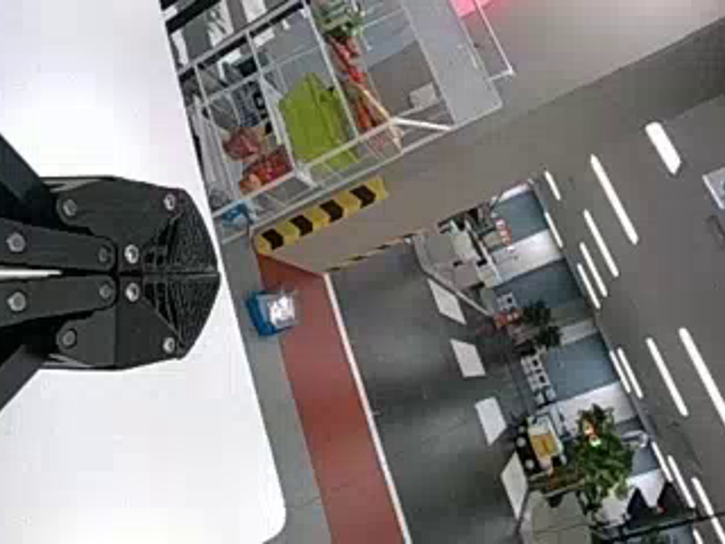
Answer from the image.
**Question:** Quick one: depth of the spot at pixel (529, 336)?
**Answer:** 12332 mm

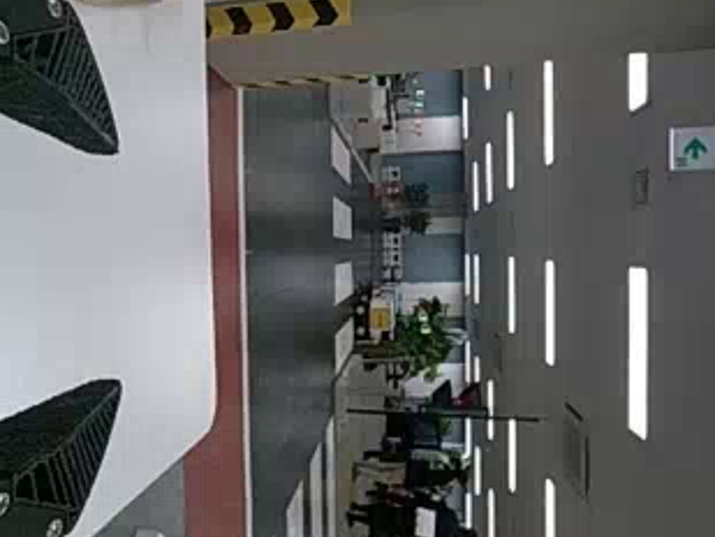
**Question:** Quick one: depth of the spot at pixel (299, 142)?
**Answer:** 4725 mm

